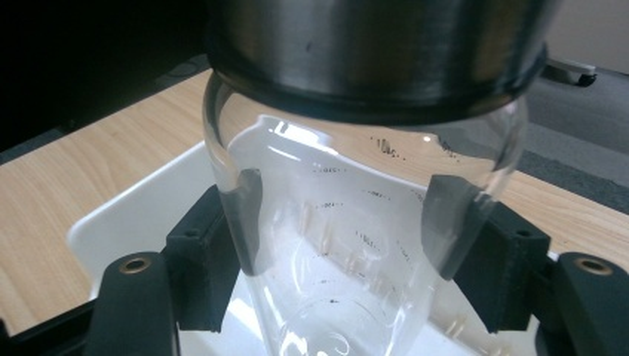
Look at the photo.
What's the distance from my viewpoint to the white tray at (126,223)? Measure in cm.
16.6
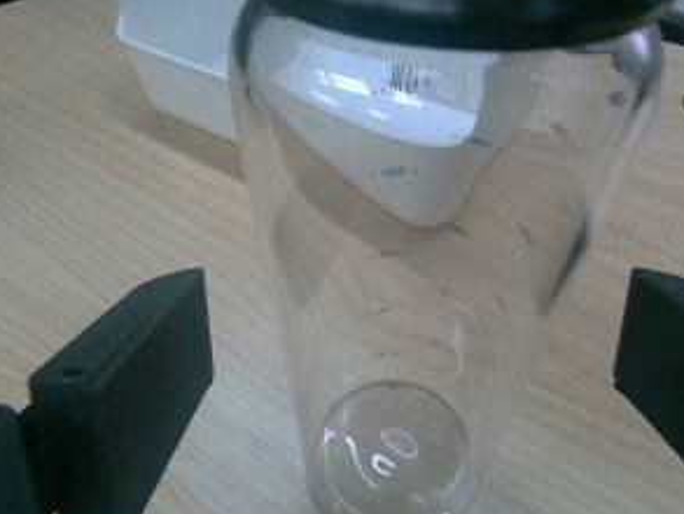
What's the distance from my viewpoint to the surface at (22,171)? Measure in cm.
29.0
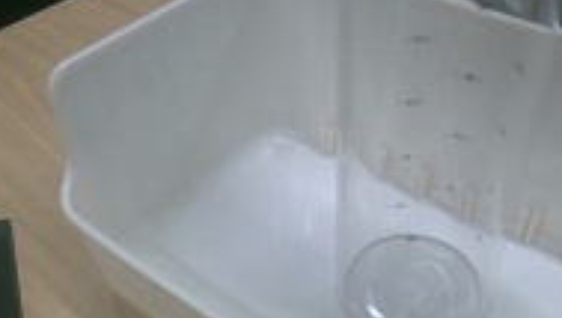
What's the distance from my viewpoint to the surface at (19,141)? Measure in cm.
35.3
